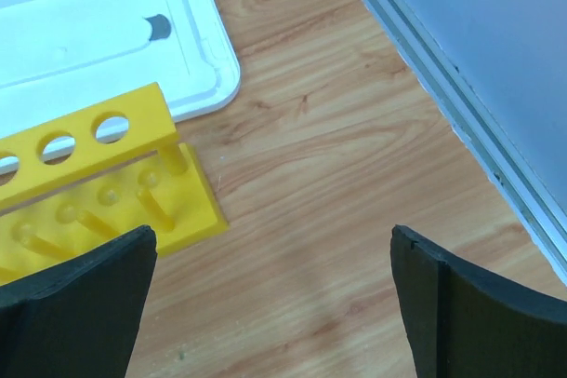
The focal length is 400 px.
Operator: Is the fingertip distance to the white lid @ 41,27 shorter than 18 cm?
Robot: no
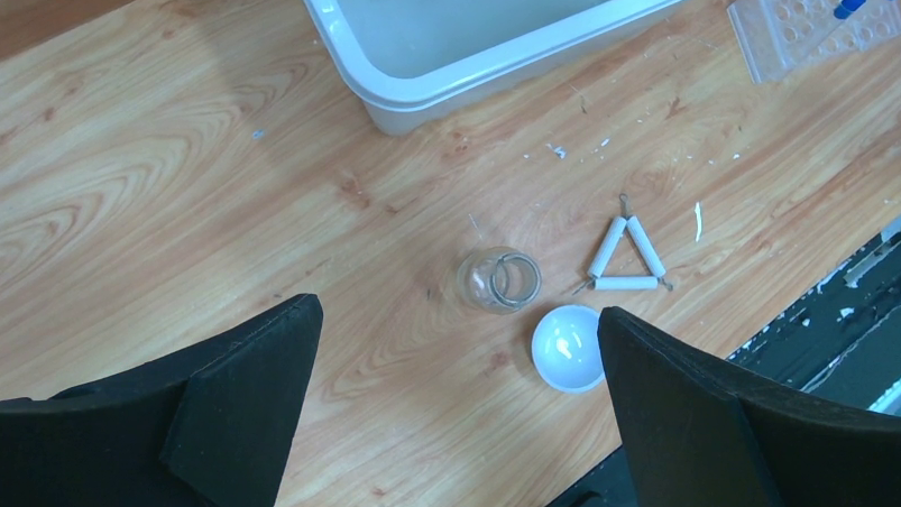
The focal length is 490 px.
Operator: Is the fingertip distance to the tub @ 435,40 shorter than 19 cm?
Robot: no
